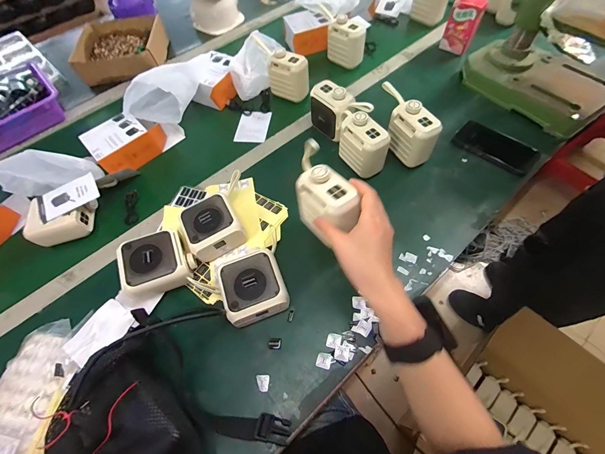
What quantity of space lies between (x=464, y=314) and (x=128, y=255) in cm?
116.4

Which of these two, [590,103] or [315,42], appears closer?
[590,103]

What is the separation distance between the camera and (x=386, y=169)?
21.93 inches

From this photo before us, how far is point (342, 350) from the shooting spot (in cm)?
40.0

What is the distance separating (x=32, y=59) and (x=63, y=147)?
0.344 m

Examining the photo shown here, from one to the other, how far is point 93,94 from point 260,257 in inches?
29.35

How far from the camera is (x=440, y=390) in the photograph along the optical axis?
332 mm

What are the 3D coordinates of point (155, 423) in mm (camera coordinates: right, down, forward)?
(-173, 231, 333)

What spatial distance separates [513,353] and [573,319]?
0.253m

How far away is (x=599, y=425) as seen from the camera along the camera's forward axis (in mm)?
772

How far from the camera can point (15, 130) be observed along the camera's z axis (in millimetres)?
646

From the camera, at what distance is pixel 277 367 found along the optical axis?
1.298 feet

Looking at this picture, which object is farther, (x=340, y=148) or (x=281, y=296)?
(x=340, y=148)

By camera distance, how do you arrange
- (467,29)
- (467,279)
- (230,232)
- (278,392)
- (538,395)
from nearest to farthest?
(278,392)
(230,232)
(467,29)
(538,395)
(467,279)

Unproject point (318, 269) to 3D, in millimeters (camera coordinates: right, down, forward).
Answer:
(27, 69, 461)

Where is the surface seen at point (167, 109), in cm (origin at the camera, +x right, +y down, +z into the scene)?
(-30.6, -26.7, 64.2)

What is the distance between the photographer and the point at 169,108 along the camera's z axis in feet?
2.103

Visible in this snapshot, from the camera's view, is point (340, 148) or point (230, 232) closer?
point (230, 232)

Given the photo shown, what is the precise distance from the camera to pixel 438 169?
0.549 metres

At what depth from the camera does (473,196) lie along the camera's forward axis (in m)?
0.513

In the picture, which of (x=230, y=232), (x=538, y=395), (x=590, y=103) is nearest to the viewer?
(x=230, y=232)

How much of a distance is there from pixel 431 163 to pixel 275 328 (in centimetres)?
42.7

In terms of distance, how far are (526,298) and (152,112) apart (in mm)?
1057
